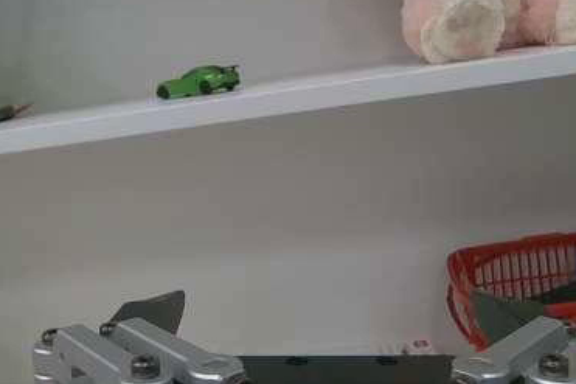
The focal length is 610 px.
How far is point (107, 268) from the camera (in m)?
0.75
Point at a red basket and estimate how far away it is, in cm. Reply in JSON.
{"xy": [531, 266], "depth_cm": 72.3}
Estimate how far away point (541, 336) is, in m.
0.15
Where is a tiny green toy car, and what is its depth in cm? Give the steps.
Location: (207, 80)
Opposite edges: (158, 90), (239, 74)
Size in the image = √((239 - 158)² + (90 - 74)²) = 83 px
Real size ≈ 7.7 cm
Distance = focal length × real size / size in the image = 610 × 7.7 / 83 = 56.6 cm
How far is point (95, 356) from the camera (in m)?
0.14
